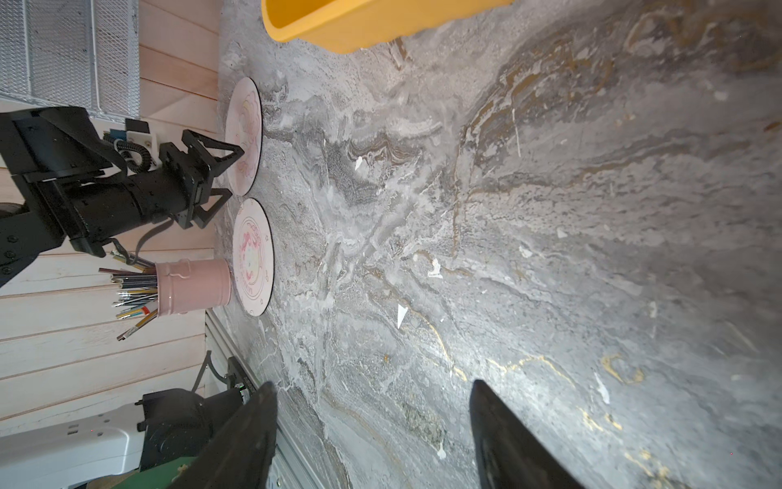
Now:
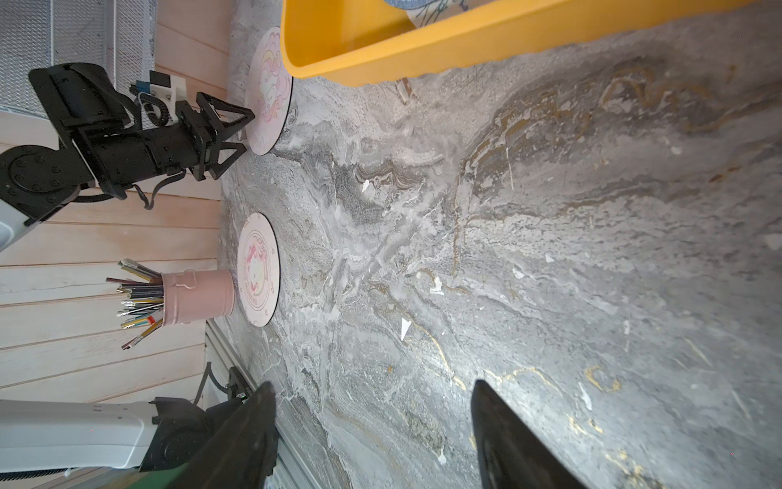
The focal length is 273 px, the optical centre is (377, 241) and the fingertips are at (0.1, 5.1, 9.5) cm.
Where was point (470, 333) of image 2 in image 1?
[471, 319]
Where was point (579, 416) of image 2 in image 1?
[595, 410]
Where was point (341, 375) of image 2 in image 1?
[336, 365]
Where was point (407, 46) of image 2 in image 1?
out of view
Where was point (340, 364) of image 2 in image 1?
[335, 354]
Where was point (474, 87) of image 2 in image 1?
[476, 42]
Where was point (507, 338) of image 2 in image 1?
[513, 324]
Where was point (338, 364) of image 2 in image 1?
[333, 354]
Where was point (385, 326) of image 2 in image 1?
[380, 313]
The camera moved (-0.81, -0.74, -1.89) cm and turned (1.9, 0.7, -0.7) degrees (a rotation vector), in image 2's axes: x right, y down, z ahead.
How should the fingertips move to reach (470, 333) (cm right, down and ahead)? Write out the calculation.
In image 1: (471, 319)
Lens distortion: small
Without the rotation = (471, 319) rotated by (-1.9, -0.7, 0.7) degrees = (467, 330)
Shift in x = 467 - 470 = -3 px, too small to triangulate
Depth by eye ~ 19.8 cm
Right of the camera ~ 6.7 cm
Down from the camera ~ 6.2 cm
From the fingertips = (right, down, depth) - fingertips = (6.7, 6.2, 19.8) - (0.1, 5.1, 9.5) = (6.6, 1.1, 10.3) cm
Between the fingers? no
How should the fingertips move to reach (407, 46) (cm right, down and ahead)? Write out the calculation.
In image 1: out of view, so can't triangulate
Depth by eye ~ 16.4 cm
Right of the camera ~ 1.8 cm
Down from the camera ~ -10.9 cm
From the fingertips = (right, down, depth) - fingertips = (1.8, -10.9, 16.4) - (0.1, 5.1, 9.5) = (1.7, -16.0, 6.9) cm
Between the fingers? no
